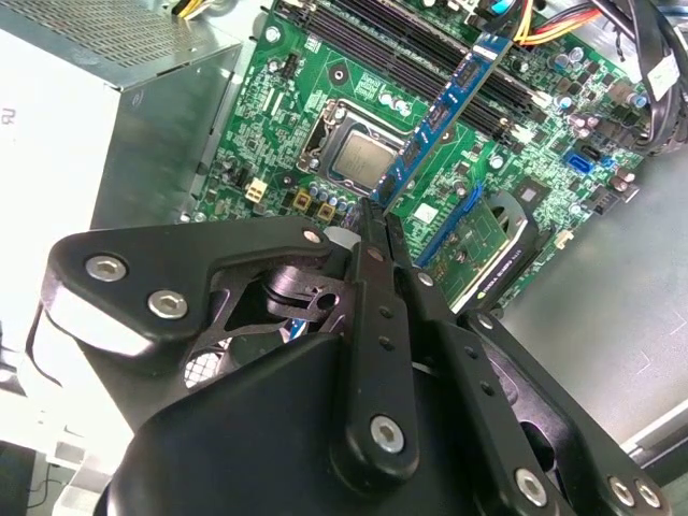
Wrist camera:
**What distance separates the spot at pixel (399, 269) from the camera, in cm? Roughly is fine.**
The spot at pixel (399, 269) has a depth from the camera of 14 cm.

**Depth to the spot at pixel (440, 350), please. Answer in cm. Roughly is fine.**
The distance from the camera to the spot at pixel (440, 350) is 10 cm.

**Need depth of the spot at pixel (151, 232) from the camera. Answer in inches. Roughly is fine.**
Relative to the camera, the spot at pixel (151, 232) sits at a depth of 3 in.

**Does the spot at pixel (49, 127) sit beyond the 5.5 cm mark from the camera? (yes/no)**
yes

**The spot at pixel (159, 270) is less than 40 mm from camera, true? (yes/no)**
no

